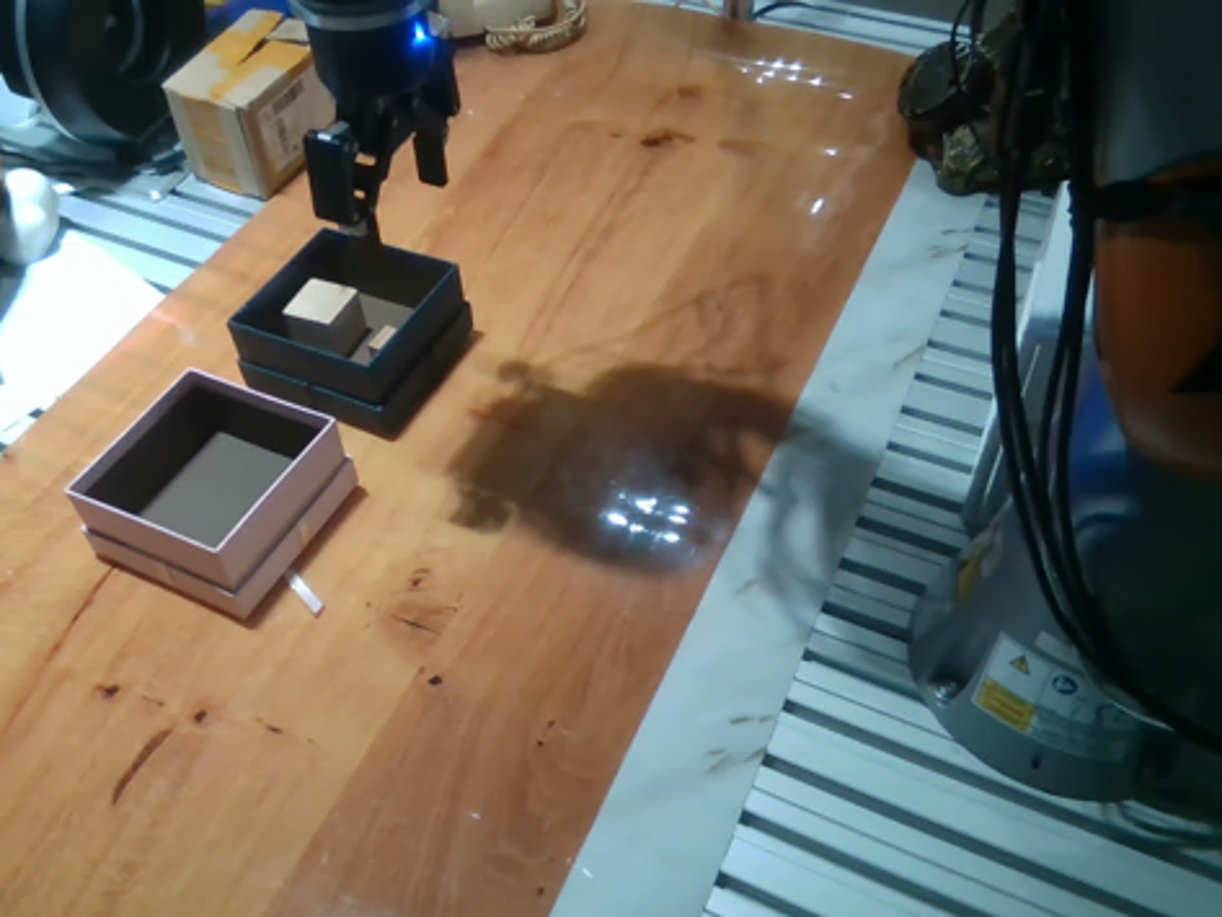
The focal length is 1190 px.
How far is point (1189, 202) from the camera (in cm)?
47.0
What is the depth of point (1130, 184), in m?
0.485
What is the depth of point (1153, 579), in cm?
64.9
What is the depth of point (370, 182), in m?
0.763
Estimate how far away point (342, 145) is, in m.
0.722
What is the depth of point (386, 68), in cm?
71.3
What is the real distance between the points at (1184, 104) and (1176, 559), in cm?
28.3
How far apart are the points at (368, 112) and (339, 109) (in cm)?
1.7
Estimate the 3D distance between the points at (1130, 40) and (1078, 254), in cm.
9.4
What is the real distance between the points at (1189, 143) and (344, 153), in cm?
46.4
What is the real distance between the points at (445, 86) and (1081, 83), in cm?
44.2
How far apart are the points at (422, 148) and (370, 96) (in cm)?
11.8
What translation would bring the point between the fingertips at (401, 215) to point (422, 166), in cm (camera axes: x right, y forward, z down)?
1.3, 1.8, -3.9
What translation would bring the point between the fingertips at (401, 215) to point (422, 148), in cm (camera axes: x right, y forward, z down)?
1.4, 0.5, -4.9
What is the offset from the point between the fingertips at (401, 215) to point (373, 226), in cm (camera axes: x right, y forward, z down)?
-1.2, -5.1, 1.7
